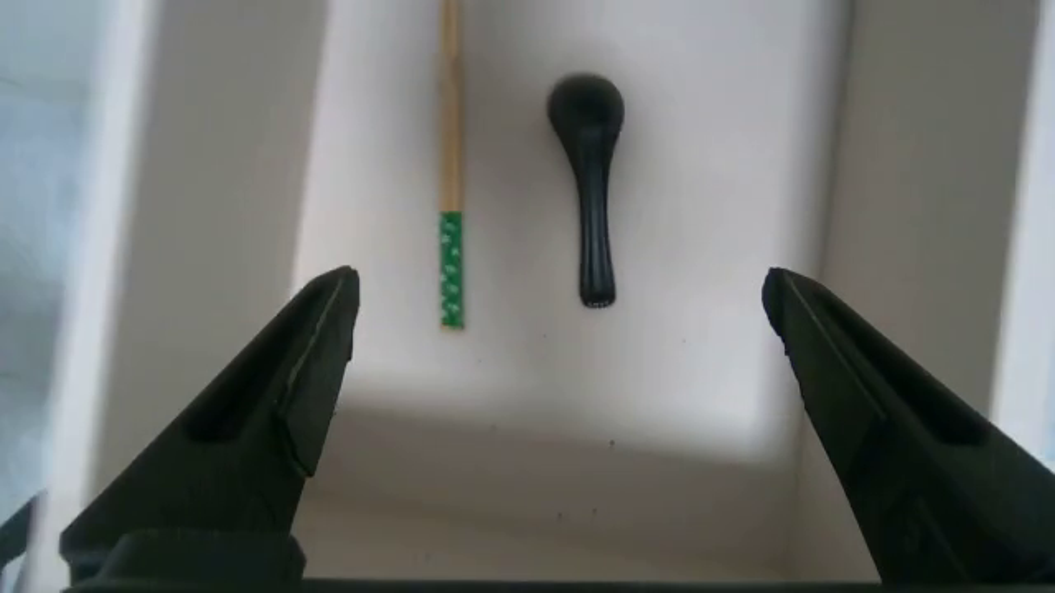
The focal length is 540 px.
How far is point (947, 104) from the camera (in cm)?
21.8
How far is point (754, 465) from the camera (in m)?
0.325
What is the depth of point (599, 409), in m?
0.334
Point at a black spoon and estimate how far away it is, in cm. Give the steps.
Location: (584, 107)
Opposite edges: (586, 74), (586, 305)
Size in the image = 305 - 74 = 231 px
Actual size: about 13.9 cm
Distance = focal length * actual size / size in the image = 540 * 13.9 / 231 = 32.5 cm
